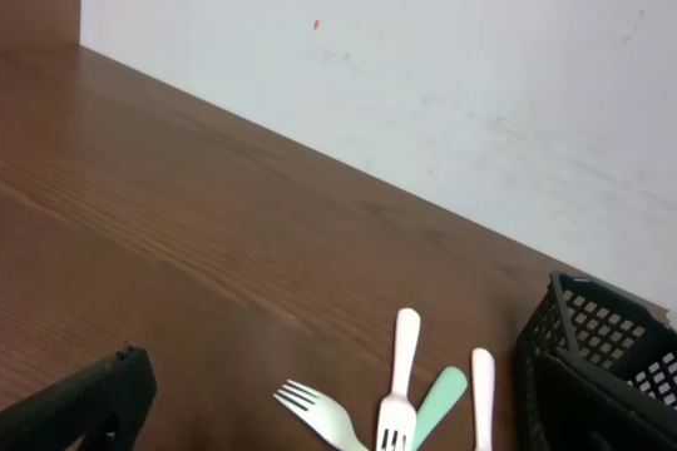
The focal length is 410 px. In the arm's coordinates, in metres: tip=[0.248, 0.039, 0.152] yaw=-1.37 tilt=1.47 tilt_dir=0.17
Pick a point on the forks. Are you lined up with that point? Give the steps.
Forks: pixel (401, 375)
Where the gripper would land if lowered vertically: below the picture
Offset right in the picture ~ 0.120 m
Offset up in the picture ~ 0.155 m
Picture right, in the arm's axes = (cos(yaw), sin(yaw)) = (cos(-1.37), sin(-1.37)) = (0.199, -0.980)
Picture up, in the arm's axes = (-sin(yaw), cos(yaw)) = (0.980, 0.199)
Move = offset right * picture right + offset up * picture up = 0.120 * (0.199, -0.980) + 0.155 * (0.980, 0.199) = (0.176, -0.087) m
Target = tip + move = (0.248, 0.039) + (0.176, -0.087) = (0.424, -0.048) m
Distance to move = sqrt(0.176**2 + (-0.087)**2) = 0.196 m
Lined up (within 0.02 m)? 0.196 >= 0.02, so no
